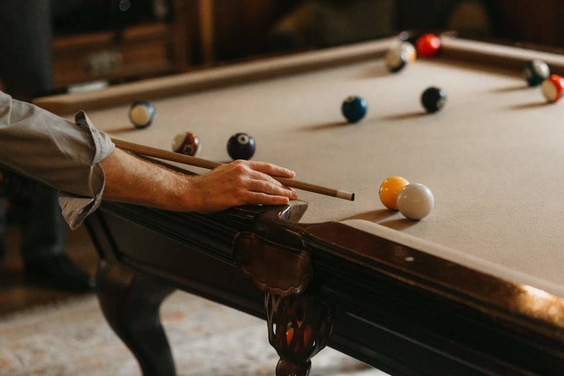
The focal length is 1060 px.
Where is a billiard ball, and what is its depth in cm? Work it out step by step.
Pixel: (415, 201)
Endpoints: (398, 205), (433, 197)
Size in the image = √((433 − 398)² + (205 − 197)²) = 36 px
Actual size ≈ 5.8 cm
Depth = focal length × actual size / size in the image = 1060 × 5.8 / 36 = 170.8 cm
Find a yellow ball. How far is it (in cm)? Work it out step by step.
Pixel: (391, 191)
Endpoints: (385, 206), (398, 176)
Size in the image = √((398 − 385)² + (206 − 176)²) = 33 px
Actual size ≈ 5.2 cm
Depth = focal length × actual size / size in the image = 1060 × 5.2 / 33 = 167.0 cm
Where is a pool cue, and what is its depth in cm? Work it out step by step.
Pixel: (215, 164)
Endpoints: (111, 140), (353, 198)
Size in the image = √((353 − 111)² + (198 − 140)²) = 249 px
Actual size ≈ 42.5 cm
Depth = focal length × actual size / size in the image = 1060 × 42.5 / 249 = 180.9 cm
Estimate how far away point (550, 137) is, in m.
2.073
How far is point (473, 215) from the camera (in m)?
1.686
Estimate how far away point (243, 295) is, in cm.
188.6
